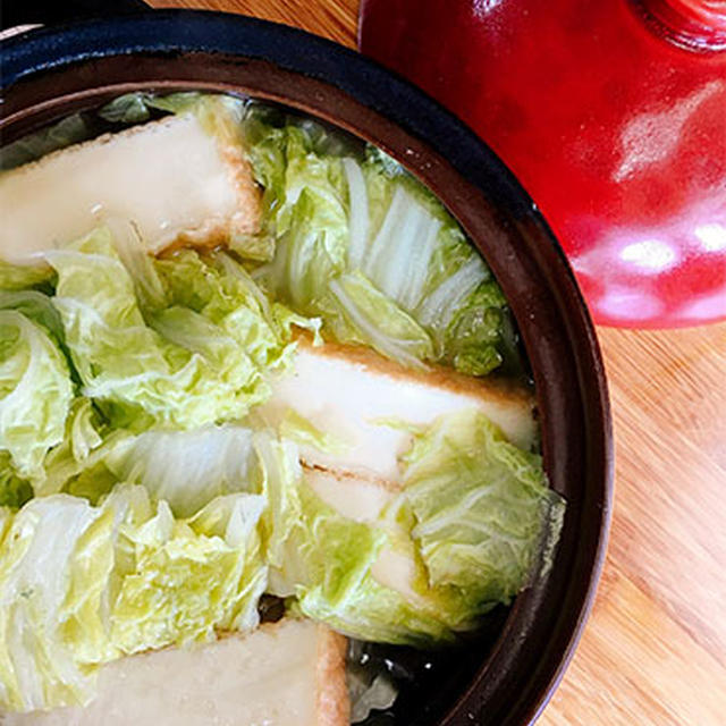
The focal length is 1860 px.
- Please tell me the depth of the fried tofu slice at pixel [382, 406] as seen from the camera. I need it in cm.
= 54.5
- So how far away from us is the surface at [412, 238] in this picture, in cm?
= 54.7
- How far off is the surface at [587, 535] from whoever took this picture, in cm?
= 52.2
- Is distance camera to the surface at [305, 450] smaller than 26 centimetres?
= Nope.
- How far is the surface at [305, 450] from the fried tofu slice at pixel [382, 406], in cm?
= 2.6
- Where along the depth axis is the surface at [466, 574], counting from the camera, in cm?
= 54.5
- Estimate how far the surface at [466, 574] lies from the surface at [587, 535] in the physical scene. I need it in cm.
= 4.2
